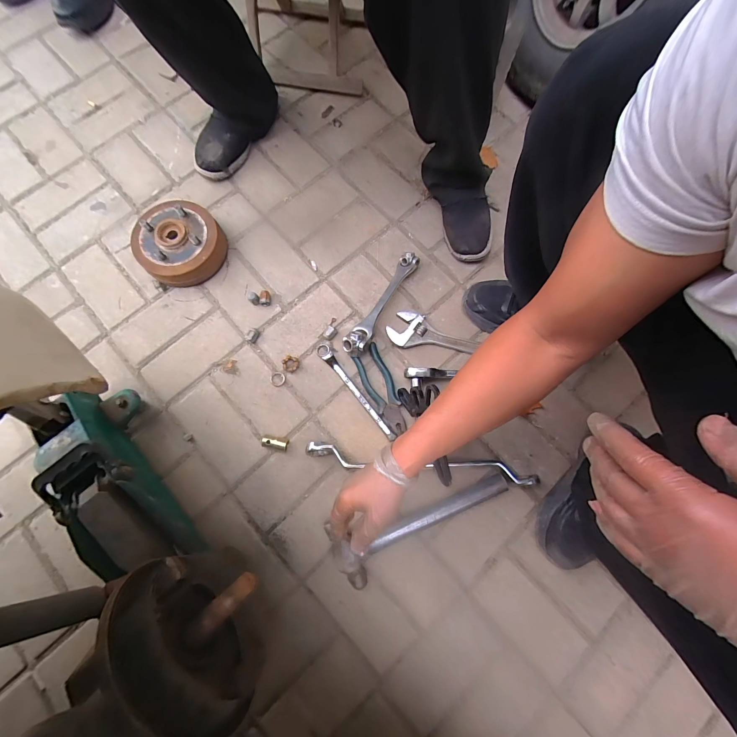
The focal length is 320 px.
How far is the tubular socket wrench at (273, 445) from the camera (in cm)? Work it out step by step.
Edge pixels: (260, 440), (288, 446)
Actual size parallel to the image plane ≈ 5.2 cm
Size in pixels = √((288 − 260)² + (446 − 440)²) = 29 px
Distance from the camera = focal length × actual size ÷ size in pixels = 320 × 5.2 ÷ 29 = 57.4 cm
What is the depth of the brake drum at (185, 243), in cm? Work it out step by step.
Edge pixels: (130, 243), (228, 243)
Actual size parallel to the image plane ≈ 19.9 cm
Size in pixels = 228 − 130 = 98 px
Distance from the camera = focal length × actual size ÷ size in pixels = 320 × 19.9 ÷ 98 = 65.0 cm
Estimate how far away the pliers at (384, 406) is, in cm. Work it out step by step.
Edge pixels: (352, 355), (403, 432)
Actual size parallel to the image plane ≈ 17.6 cm
Size in pixels = √((403 − 352)² + (432 − 355)²) = 92 px
Distance from the camera = focal length × actual size ÷ size in pixels = 320 × 17.6 ÷ 92 = 61.2 cm
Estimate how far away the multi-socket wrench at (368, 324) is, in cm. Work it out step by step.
Edge pixels: (416, 255), (347, 353)
Actual size parallel to the image plane ≈ 23.9 cm
Size in pixels = √((416 − 347)² + (353 − 255)²) = 120 px
Distance from the camera = focal length × actual size ÷ size in pixels = 320 × 23.9 ÷ 120 = 63.7 cm
